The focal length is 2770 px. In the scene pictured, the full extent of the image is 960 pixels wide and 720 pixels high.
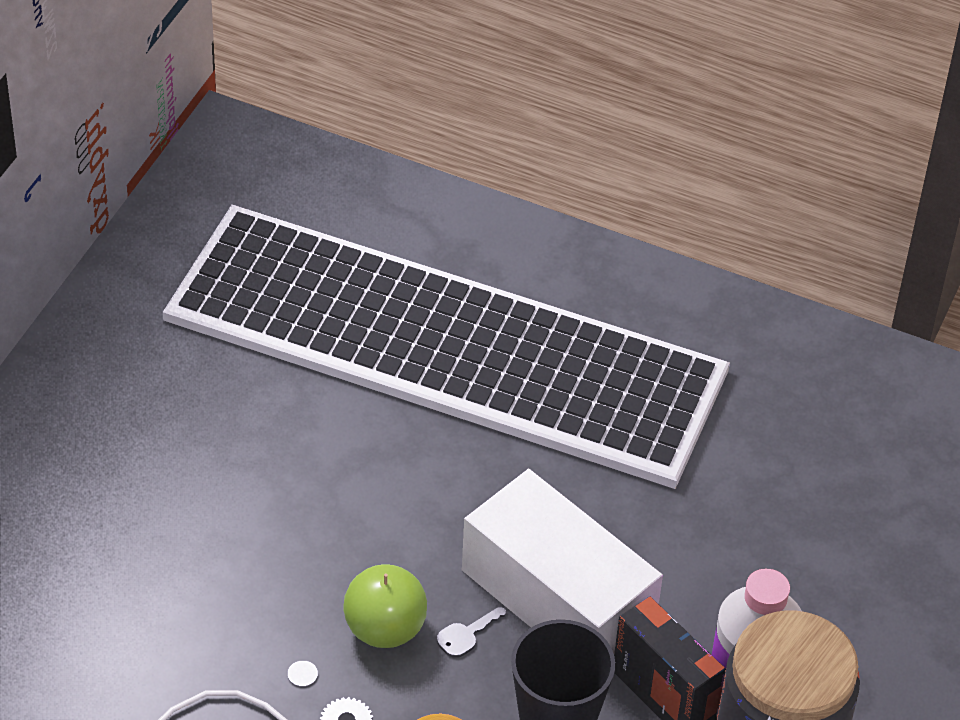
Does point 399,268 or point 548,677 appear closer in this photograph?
point 548,677

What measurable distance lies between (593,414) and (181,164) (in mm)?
439

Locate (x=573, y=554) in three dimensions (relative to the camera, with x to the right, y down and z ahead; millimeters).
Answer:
(68, 140, 2000)

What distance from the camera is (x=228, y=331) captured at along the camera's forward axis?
7.207ft

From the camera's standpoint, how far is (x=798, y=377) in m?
2.204

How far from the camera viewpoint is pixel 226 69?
3.507 m

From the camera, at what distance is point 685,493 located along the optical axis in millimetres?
2123

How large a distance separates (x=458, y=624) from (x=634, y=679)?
0.138 m

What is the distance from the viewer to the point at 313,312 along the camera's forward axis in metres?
2.208

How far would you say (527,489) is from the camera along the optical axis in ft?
6.685

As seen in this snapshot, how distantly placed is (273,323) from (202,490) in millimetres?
164

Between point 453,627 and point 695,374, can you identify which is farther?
point 695,374

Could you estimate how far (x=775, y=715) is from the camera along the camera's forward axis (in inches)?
71.83

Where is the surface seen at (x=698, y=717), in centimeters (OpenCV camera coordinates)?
(15.4, 25.3, 195.8)

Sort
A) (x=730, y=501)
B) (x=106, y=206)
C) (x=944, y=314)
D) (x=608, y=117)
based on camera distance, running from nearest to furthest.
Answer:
(x=730, y=501) → (x=106, y=206) → (x=944, y=314) → (x=608, y=117)

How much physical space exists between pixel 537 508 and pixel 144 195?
49.4 cm

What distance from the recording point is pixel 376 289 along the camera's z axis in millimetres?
2227
